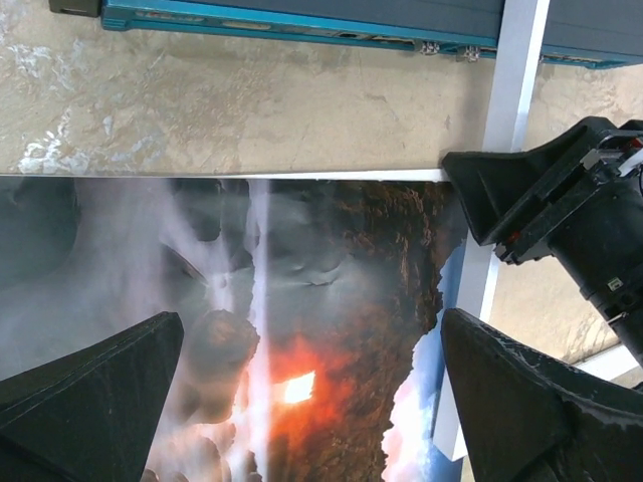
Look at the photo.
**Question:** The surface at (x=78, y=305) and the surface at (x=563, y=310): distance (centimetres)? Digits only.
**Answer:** 45

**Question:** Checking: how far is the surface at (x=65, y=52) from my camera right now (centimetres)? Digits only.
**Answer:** 21

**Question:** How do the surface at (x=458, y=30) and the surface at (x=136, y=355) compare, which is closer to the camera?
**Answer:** surface at (x=136, y=355)

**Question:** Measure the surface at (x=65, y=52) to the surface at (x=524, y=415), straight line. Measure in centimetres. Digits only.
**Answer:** 24

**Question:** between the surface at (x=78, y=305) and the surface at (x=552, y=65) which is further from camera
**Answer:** surface at (x=552, y=65)

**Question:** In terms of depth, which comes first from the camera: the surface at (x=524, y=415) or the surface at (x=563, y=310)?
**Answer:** surface at (x=524, y=415)

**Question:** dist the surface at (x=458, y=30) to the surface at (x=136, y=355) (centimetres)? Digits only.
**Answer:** 26

